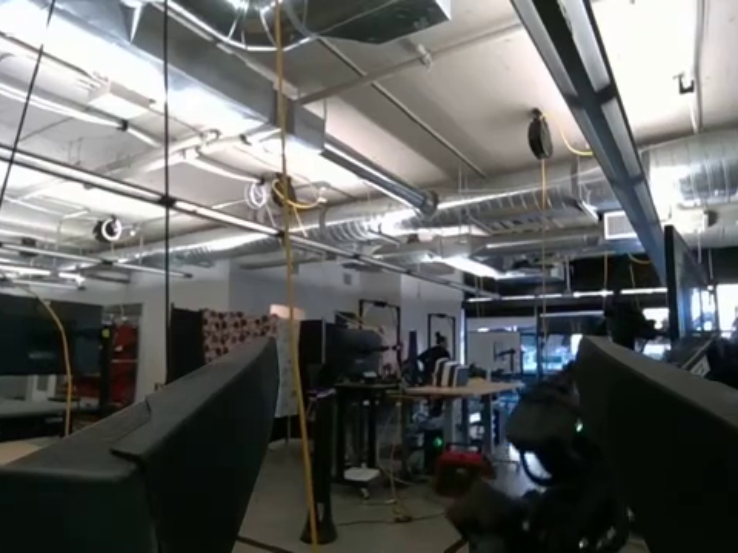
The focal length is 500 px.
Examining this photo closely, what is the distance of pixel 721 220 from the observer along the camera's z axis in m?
3.841

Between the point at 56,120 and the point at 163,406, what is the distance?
3976 mm

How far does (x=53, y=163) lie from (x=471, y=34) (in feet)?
9.067

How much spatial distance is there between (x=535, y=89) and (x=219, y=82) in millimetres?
1802

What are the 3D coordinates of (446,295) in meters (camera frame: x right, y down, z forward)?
(0.801, 0.198, 5.104)

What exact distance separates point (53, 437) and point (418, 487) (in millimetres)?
2870

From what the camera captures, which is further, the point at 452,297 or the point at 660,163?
the point at 452,297

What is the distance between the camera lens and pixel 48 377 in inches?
90.37

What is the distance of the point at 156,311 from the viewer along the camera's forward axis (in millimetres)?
4972

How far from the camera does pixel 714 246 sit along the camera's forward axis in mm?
4751

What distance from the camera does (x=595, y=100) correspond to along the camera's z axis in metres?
2.202

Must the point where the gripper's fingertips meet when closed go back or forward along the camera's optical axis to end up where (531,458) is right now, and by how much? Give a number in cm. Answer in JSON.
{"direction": "forward", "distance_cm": 31.3}

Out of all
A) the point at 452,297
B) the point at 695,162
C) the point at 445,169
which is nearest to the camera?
the point at 695,162

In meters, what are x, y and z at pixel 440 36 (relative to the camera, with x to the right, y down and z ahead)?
(0.368, -1.233, 2.544)

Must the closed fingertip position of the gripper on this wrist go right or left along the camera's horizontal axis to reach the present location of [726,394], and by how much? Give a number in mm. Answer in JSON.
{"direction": "right", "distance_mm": 42}

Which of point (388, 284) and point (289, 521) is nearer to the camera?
point (289, 521)

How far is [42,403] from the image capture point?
2293 millimetres

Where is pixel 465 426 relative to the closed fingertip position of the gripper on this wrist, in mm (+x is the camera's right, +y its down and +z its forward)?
(909, 1415, 4614)

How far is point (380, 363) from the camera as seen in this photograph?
4443 mm

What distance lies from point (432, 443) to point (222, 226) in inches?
115.02

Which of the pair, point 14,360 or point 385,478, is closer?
point 14,360

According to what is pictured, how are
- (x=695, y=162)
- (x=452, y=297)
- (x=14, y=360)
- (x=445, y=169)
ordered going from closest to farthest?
(x=14, y=360) < (x=695, y=162) < (x=445, y=169) < (x=452, y=297)

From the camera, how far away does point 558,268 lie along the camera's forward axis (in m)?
4.989

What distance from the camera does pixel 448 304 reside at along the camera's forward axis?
5.068 metres

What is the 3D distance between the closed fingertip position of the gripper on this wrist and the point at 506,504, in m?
0.345

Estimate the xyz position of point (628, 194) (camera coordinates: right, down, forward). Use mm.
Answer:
(1651, -524, 3104)

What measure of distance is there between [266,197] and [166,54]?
2.240 m
